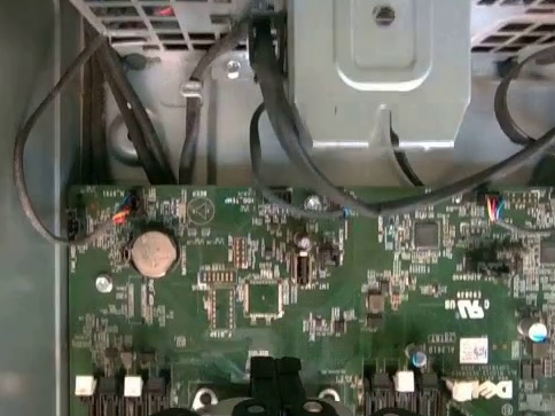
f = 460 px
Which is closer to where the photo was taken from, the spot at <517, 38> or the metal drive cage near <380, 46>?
The metal drive cage near <380, 46> is nearer.
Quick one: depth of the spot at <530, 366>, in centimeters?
Somewhere near 21.3 cm.
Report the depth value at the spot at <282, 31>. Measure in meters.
Approximately 0.139 m.
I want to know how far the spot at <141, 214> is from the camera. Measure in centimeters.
Estimated at 20.1 cm.
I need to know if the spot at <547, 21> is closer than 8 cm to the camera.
Nope.
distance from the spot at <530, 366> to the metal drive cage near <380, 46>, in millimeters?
roughly 170 mm
